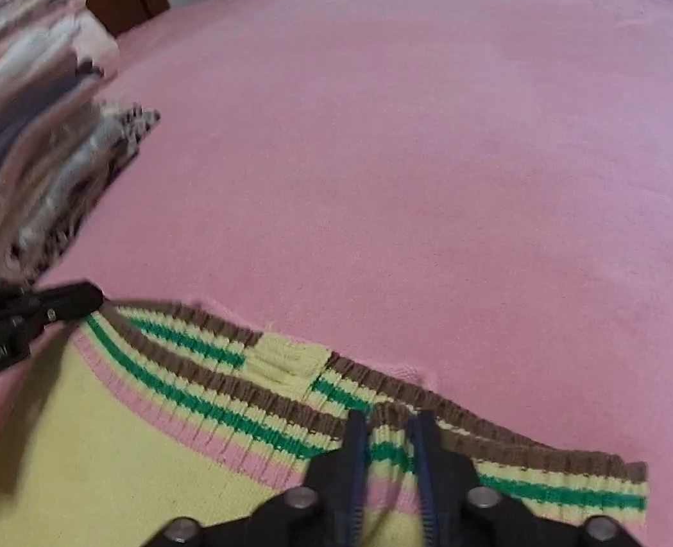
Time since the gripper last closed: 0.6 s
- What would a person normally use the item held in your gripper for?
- Wearing as clothing
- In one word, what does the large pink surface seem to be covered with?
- Fabric
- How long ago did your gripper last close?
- 0.6 s ago
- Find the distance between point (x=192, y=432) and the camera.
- 13.8 cm.
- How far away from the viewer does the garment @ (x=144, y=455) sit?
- 13.5 cm.
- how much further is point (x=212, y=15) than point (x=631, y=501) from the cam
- 100.3 cm.
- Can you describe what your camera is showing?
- Black grippers are holding a yellow knit garment with brown, green and pink stripes over a pink cloth surface, with a stack of folded fabrics at the left.
